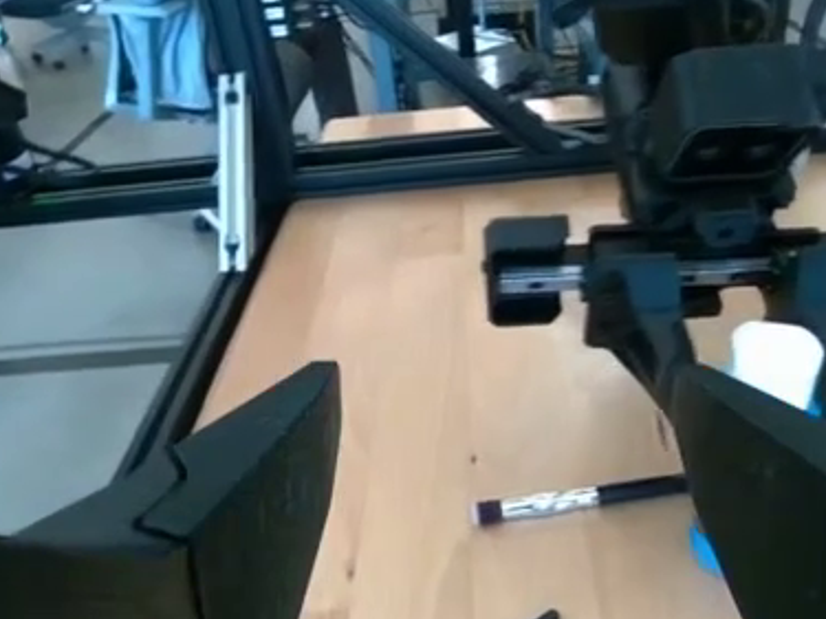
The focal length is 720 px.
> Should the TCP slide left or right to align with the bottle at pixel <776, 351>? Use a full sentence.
With the gripper as reference, the bottle at pixel <776, 351> sits to the right.
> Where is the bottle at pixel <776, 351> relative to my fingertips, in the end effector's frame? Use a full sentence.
It's 9.2 cm to the right, 4.5 cm down and 10.4 cm forward in the gripper's frame.
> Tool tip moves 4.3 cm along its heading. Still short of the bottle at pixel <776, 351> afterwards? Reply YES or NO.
YES
